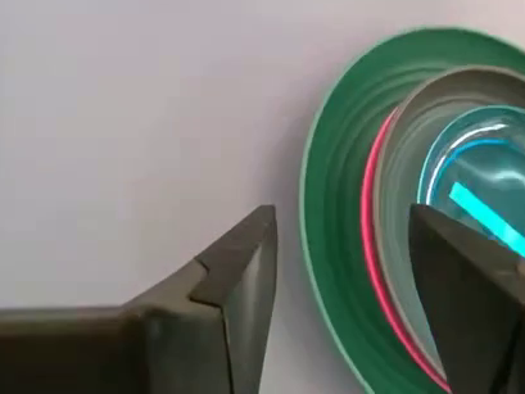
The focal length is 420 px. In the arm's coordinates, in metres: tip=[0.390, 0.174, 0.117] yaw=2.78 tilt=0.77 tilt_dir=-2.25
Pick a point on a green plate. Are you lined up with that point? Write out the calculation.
Green plate: at (407, 60)
Going straight down, the gripper lands at: (253, 280)
Error right in the picture ≈ 0.085 m
Error up in the picture ≈ 0.132 m
Picture right, in the arm's axes = (cos(yaw), sin(yaw)) = (cos(2.78), sin(2.78)) = (-0.935, 0.354)
Picture up, in the arm's axes = (-sin(yaw), cos(yaw)) = (-0.354, -0.935)
Move = error right · picture right + error up · picture up = 0.085 · (-0.935, 0.354) + 0.132 · (-0.354, -0.935) = (-0.126, -0.093) m
Target = tip + move = (0.390, 0.174) + (-0.126, -0.093) = (0.264, 0.081) m
Length of the move = √((-0.126)² + (-0.093)²) = 0.157 m
Lined up (within 0.02 m)? 0.157 ≥ 0.02, so no
